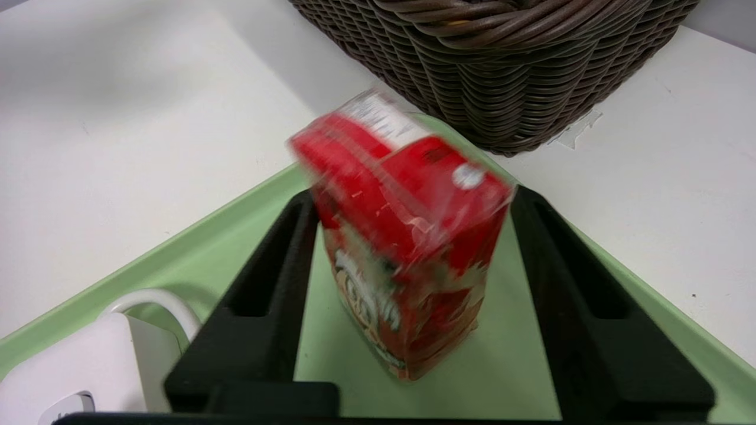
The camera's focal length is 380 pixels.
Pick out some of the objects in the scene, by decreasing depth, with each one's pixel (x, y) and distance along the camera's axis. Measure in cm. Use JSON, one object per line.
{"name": "green tray", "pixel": [501, 370], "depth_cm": 14.0}
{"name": "white plastic device", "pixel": [119, 362], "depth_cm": 13.2}
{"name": "brown wicker basket", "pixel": [509, 75], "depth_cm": 12.9}

